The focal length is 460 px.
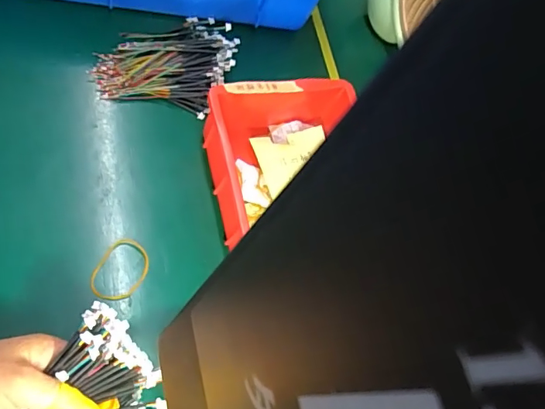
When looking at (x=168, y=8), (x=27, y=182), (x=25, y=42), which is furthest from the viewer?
(x=168, y=8)

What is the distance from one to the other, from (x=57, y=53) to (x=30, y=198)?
0.524 ft

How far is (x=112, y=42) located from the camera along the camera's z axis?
446 millimetres

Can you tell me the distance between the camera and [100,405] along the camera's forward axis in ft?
0.865

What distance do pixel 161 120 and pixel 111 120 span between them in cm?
4.8

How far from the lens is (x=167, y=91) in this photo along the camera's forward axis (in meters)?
0.442

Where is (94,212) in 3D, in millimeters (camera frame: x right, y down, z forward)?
(-156, 7, 369)

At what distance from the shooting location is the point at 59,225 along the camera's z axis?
354mm

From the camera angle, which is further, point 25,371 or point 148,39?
point 148,39

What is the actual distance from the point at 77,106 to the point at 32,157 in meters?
0.067

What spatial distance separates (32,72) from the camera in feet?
1.338

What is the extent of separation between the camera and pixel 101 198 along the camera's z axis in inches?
14.75

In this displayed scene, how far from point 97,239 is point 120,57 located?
191 millimetres

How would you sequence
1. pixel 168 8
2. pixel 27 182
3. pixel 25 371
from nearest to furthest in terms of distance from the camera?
pixel 25 371 → pixel 27 182 → pixel 168 8

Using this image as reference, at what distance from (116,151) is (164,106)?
70 mm

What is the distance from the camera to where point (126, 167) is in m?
0.400

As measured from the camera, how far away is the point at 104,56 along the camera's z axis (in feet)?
1.414

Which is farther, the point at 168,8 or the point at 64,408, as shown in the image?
the point at 168,8

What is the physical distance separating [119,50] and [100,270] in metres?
0.226

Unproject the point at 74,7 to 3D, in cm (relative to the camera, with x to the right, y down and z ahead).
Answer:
(-20.9, -20.4, 45.1)

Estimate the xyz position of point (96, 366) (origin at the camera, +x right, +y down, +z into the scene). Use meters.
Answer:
(-0.114, 0.103, 0.269)

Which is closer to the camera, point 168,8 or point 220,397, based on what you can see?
point 220,397

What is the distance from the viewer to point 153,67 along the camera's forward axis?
0.440 metres
